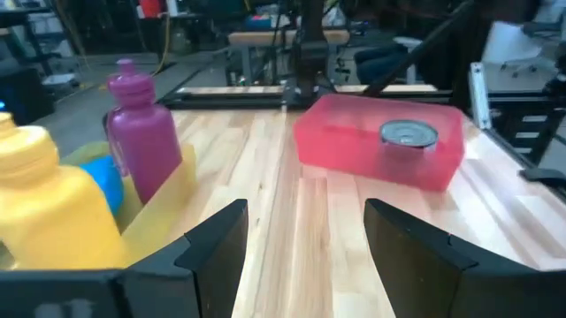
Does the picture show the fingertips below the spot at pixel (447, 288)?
no
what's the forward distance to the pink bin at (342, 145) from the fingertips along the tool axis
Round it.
13 in
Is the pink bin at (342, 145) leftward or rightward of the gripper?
right
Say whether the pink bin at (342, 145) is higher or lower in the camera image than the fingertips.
higher
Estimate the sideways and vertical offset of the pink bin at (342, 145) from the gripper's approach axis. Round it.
3 in to the right, then 3 in down
